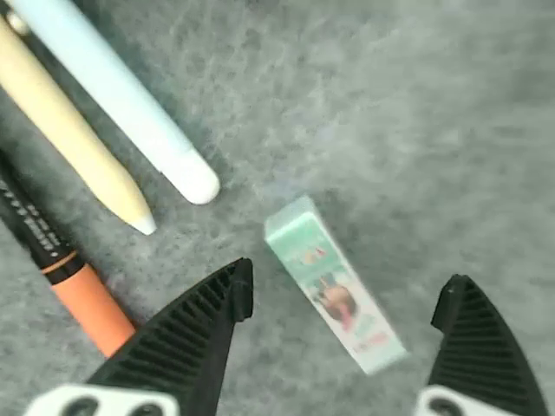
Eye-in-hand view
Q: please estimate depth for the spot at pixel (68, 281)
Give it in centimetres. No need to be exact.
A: 12 centimetres.
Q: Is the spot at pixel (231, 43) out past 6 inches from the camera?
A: No.
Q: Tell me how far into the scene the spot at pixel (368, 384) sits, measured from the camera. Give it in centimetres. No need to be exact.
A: 15 centimetres.
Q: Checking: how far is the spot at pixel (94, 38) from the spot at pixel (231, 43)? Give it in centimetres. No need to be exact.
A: 3 centimetres.
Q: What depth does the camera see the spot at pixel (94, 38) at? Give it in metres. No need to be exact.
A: 0.10 metres.
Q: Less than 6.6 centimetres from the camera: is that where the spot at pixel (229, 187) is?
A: No.
